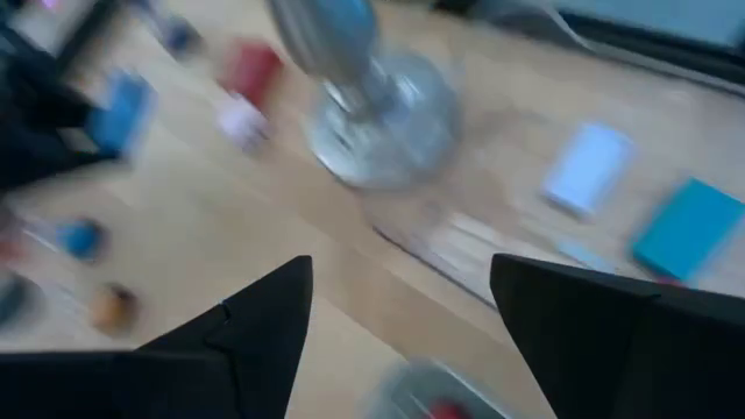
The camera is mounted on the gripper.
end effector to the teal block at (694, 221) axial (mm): 124
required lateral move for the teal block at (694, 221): right
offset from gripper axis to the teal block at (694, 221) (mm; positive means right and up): 194, -35
